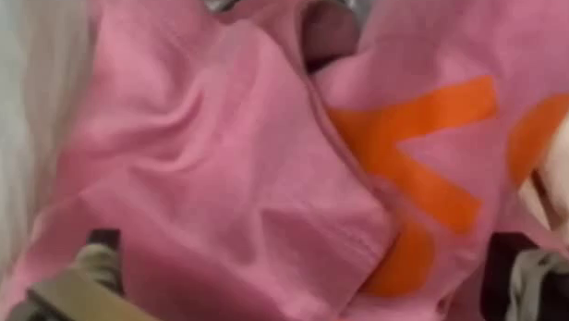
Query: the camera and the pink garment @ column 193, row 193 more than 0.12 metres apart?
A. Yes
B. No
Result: A.
